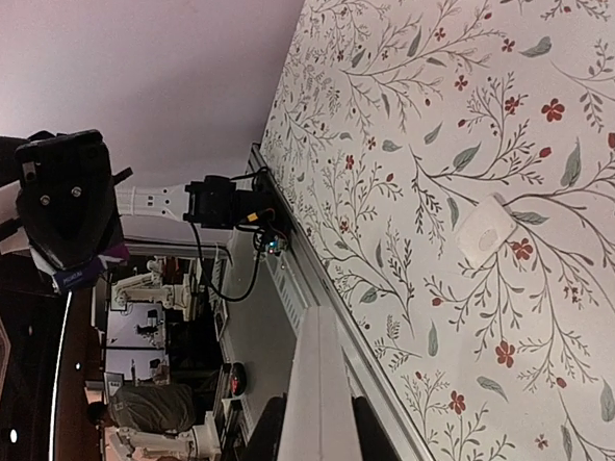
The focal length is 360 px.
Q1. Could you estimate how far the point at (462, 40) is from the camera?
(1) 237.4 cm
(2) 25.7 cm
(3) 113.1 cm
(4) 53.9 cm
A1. 2

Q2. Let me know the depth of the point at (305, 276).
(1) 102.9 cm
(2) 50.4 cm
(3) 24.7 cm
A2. 2

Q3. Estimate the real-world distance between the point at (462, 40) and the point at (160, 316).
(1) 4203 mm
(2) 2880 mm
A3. 1

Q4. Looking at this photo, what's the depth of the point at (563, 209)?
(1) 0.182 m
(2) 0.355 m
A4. 1

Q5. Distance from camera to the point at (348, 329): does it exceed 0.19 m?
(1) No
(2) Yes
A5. 2

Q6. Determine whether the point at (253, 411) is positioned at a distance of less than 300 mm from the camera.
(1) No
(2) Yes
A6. 1

